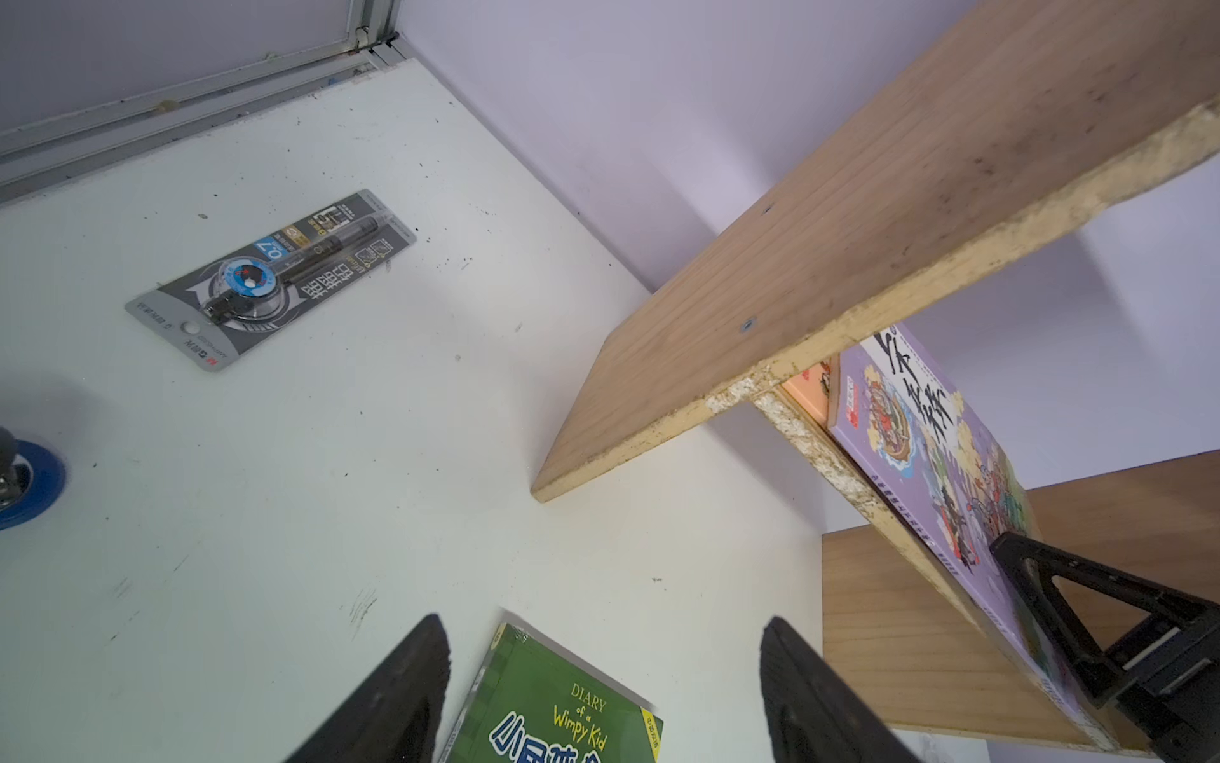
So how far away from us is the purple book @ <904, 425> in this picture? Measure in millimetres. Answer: About 252 millimetres
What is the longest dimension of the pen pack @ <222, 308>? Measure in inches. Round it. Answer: About 7 inches
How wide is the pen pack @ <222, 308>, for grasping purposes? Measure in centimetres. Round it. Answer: About 6 centimetres
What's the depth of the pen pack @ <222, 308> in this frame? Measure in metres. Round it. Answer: About 0.26 metres
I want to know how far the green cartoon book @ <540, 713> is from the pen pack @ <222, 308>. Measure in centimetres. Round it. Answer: About 31 centimetres
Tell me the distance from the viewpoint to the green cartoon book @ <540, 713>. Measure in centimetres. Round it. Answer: About 28 centimetres
